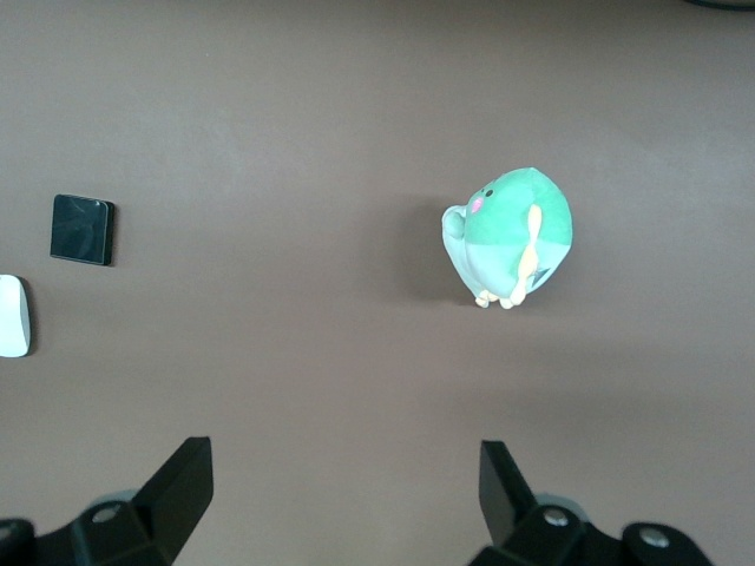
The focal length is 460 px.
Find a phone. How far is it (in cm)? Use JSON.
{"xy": [84, 229], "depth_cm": 59.9}
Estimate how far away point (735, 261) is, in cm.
59.2
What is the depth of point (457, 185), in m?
0.589
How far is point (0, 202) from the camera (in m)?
0.606
